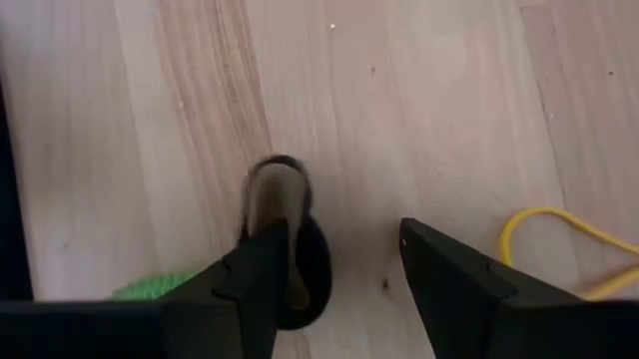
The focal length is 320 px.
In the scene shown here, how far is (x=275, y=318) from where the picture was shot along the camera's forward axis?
0.281 ft

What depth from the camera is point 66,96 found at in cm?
11.2

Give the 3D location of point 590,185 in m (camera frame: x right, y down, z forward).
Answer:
(0.089, 0.003, 0.105)

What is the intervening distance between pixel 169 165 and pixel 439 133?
9.2 cm

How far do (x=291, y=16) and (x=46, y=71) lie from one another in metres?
0.088

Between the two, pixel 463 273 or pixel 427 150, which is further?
pixel 427 150

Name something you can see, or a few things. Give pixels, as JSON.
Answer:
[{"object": "small black binder clip", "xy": [290, 253]}]

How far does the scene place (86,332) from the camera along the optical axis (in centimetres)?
3.5

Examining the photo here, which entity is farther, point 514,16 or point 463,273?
point 514,16

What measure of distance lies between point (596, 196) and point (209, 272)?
4.74 inches

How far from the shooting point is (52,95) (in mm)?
112

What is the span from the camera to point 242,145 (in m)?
0.109

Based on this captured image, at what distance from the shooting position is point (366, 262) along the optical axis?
107 millimetres

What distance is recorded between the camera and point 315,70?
0.109 m

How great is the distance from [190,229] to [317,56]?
7.3 centimetres

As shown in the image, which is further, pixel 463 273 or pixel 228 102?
pixel 228 102

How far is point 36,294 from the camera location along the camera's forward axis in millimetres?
111

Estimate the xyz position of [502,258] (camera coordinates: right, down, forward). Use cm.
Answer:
(6.0, 2.6, 10.6)
